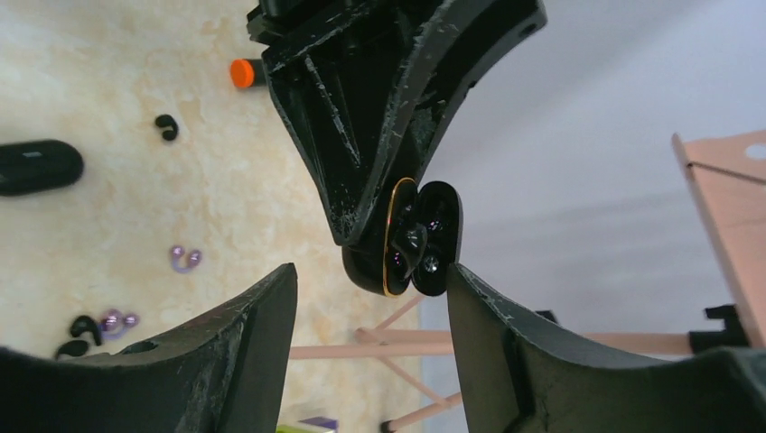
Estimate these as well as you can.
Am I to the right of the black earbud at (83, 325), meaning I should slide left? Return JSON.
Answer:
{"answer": true}
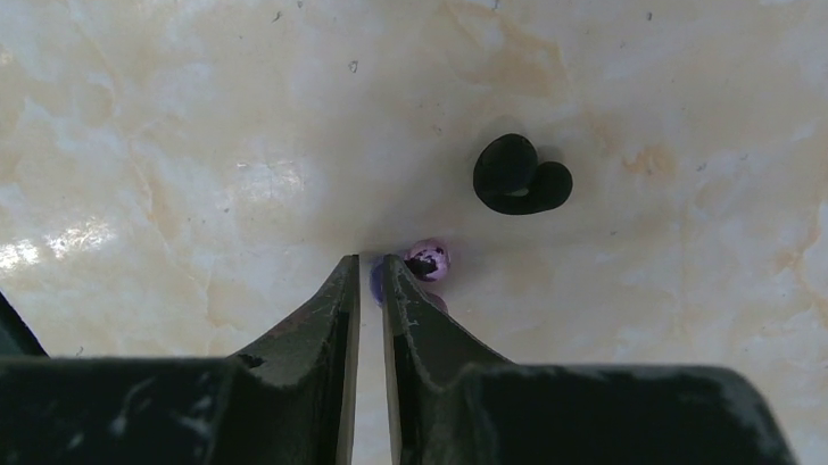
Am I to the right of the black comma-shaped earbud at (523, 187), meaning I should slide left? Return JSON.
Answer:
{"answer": false}
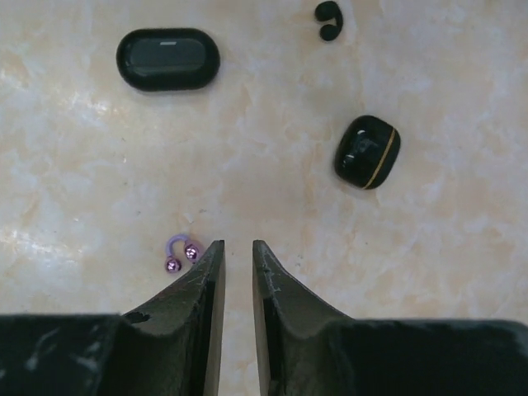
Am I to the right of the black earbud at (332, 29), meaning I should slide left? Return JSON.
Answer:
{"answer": false}
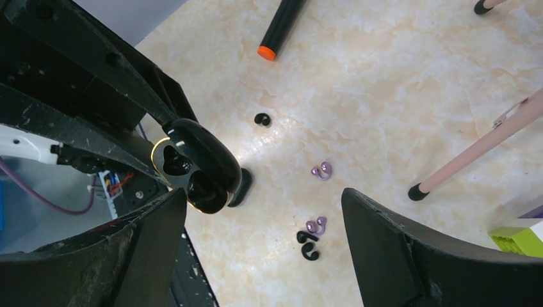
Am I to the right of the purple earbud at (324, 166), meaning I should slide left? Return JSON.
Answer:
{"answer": false}
